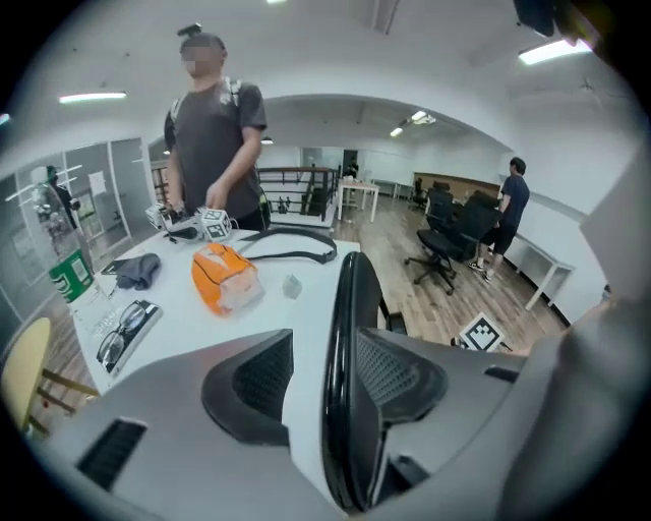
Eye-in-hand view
Let me know the depth of point (405, 263).
Answer:
181.3 cm
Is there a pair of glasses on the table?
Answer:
Yes, there is.
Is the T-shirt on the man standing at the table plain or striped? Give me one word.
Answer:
Plain
Say whether point (346, 209) sits closer to the lens than the white table located at (193, 326) does. Write 1 for yes and 0 for no.
Answer:
0
How far off is the orange bag located at (224, 277) from whoever took this picture?
Answer:
22.2 cm
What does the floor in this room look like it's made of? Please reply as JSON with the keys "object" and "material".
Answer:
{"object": "floor", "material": "wood"}
